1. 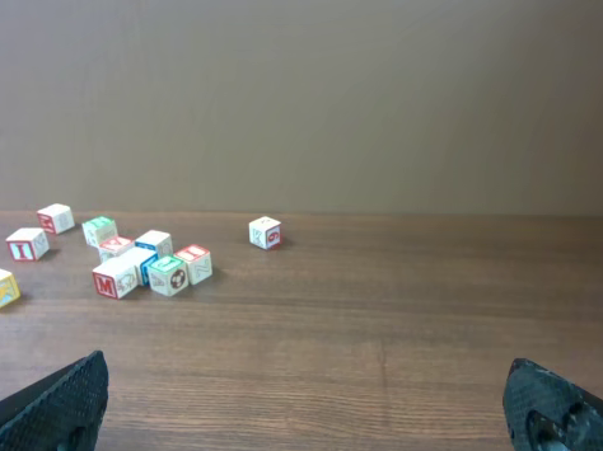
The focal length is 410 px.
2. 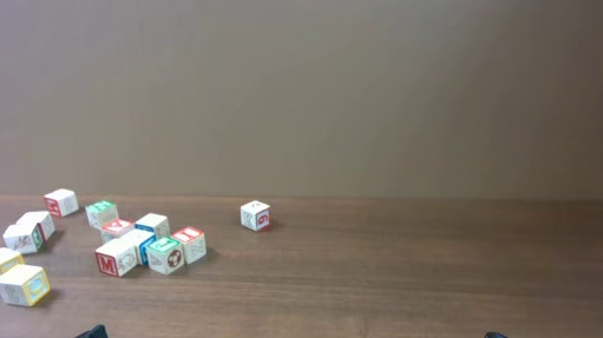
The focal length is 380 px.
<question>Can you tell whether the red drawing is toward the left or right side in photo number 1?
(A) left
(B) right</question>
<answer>A</answer>
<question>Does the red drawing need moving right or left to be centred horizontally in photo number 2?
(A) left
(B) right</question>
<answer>B</answer>
